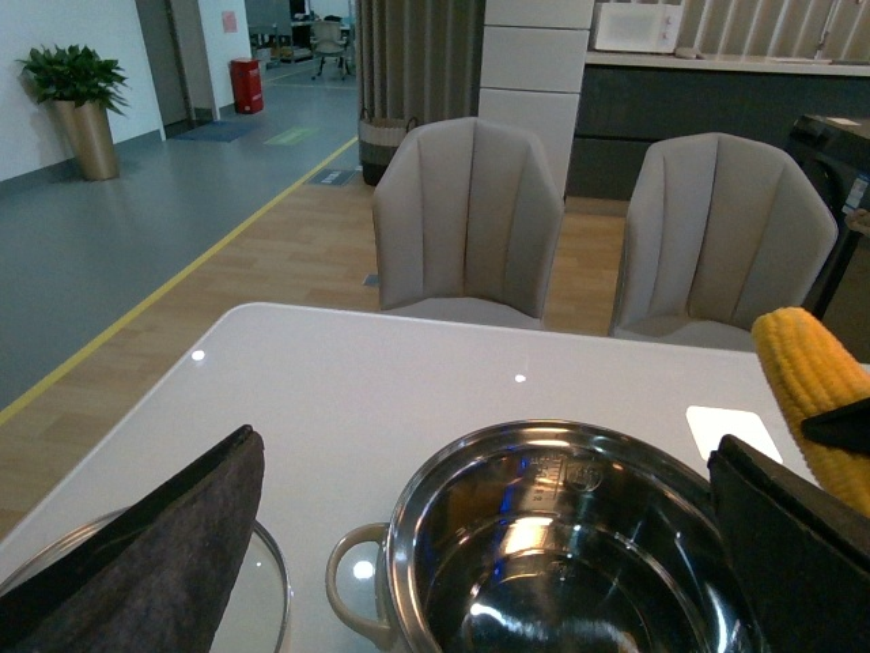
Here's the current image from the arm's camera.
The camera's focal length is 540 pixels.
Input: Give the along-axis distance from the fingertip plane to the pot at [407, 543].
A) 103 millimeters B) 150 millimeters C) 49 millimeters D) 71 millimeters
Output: B
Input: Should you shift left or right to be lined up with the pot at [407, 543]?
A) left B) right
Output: A
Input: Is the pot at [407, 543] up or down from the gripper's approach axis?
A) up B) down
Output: B
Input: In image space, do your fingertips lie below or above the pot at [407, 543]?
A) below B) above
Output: B
